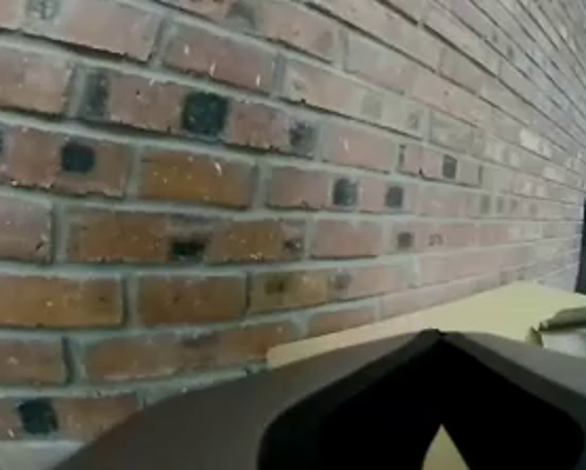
Could you estimate how far point 431,41 is from the camera? Give it in millimetres. -> 401
Compute the depth of point 256,239 in camera coordinates. Give it in millimetres. -> 363
how far point 568,87 from point 452,262
Give it in millimetres. -> 772
At what distance from the camera does point 568,87 appear? Give it in millimetres. -> 662
Check whether the distance from the camera to point 580,251 is below 600 millimetres. Answer yes or no. -> No.
